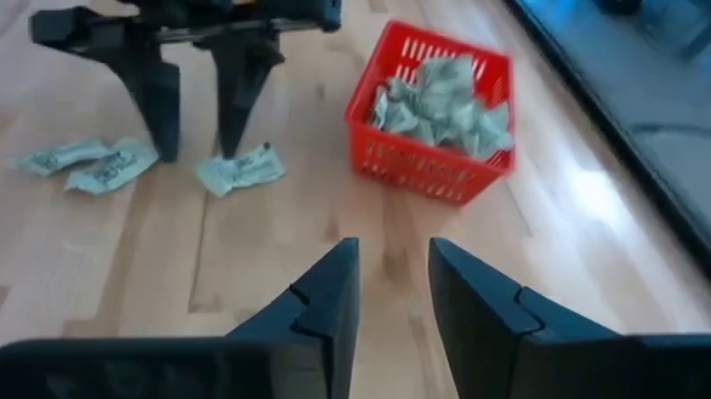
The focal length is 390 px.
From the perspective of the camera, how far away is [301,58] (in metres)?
0.376

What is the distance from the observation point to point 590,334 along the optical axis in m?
0.056

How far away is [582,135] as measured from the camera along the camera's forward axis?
37.9cm

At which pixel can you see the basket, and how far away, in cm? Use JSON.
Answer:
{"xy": [424, 164], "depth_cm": 25.8}

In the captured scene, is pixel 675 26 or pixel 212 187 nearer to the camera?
pixel 212 187

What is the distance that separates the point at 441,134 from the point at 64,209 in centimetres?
24.3

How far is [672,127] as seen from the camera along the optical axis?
77.68 inches

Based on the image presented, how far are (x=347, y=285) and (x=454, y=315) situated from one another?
0.024 meters

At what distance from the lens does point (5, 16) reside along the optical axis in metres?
0.340

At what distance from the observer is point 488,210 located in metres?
0.296

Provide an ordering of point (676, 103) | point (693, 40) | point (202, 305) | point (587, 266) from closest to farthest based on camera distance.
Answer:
point (202, 305)
point (587, 266)
point (676, 103)
point (693, 40)

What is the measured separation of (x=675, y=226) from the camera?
1.022ft

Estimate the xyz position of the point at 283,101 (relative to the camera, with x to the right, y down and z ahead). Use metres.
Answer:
(-0.061, -0.083, 0.333)

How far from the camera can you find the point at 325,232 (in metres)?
0.259

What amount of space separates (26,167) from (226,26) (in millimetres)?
149

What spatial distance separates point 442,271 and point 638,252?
0.285 meters

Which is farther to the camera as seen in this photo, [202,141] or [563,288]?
[202,141]

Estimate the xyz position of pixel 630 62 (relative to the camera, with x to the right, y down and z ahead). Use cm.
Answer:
(169.3, -84.4, 235.7)
